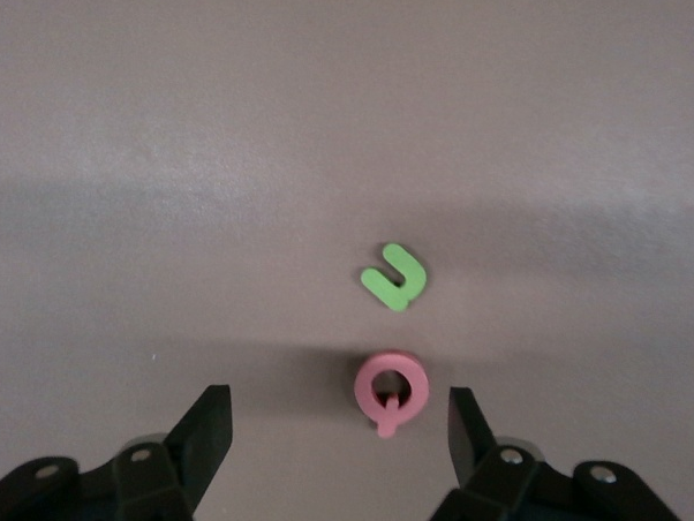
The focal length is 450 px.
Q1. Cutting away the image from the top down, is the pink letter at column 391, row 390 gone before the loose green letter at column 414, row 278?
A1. No

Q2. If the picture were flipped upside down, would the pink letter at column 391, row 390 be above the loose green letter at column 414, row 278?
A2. Yes

